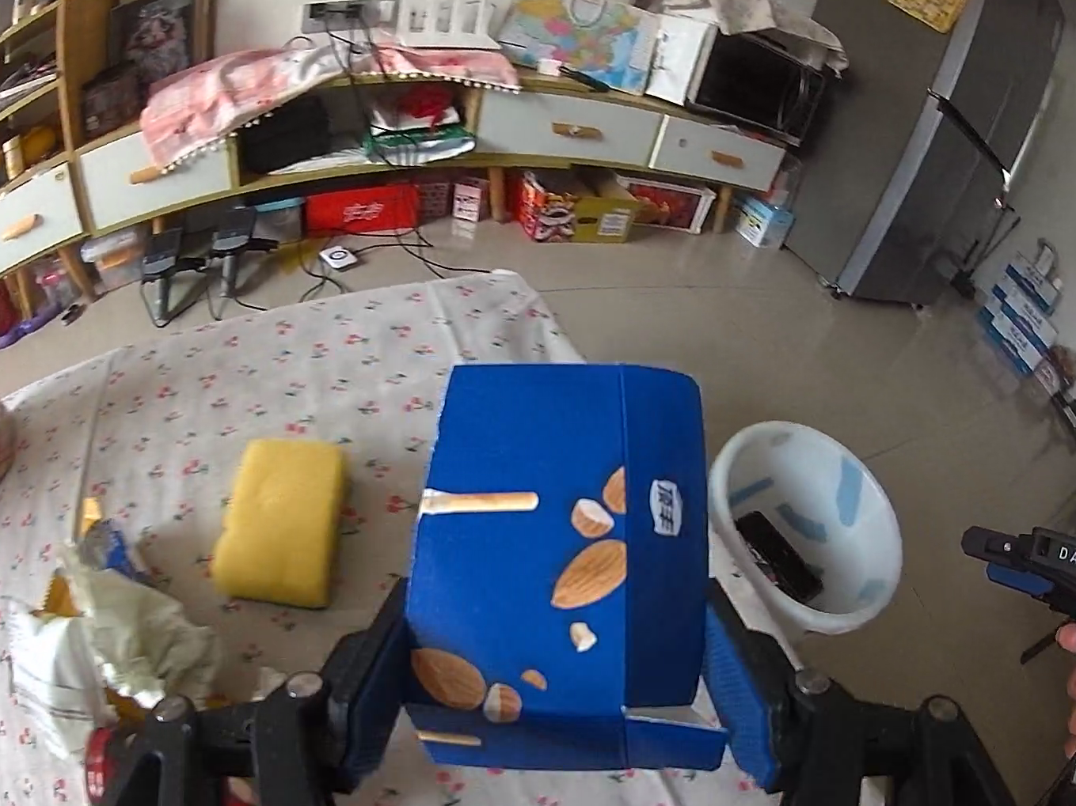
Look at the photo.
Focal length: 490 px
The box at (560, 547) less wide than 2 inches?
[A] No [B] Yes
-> A
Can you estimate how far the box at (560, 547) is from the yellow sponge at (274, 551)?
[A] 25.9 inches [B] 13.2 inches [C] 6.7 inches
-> C
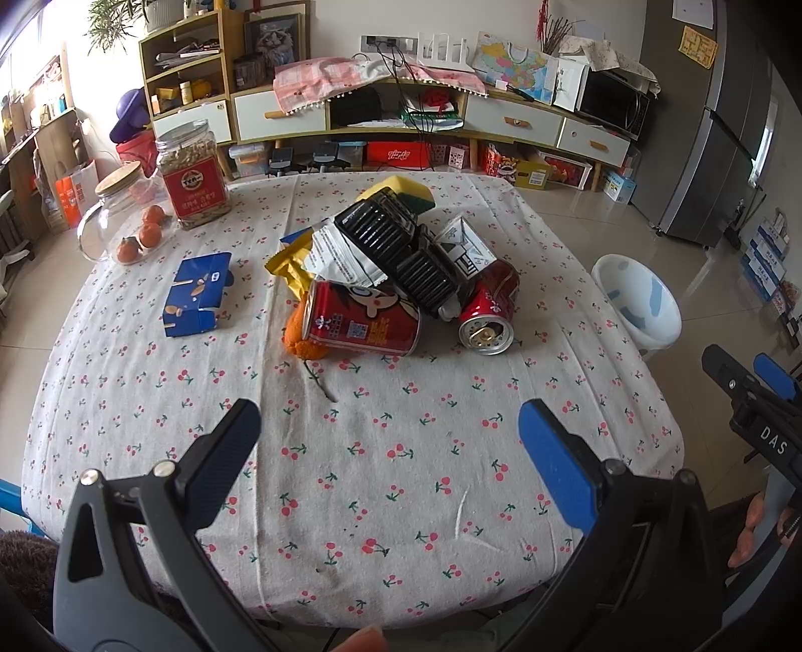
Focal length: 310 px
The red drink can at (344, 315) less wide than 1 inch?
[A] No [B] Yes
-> A
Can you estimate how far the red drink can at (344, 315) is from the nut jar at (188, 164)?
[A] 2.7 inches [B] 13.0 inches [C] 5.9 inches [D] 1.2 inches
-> B
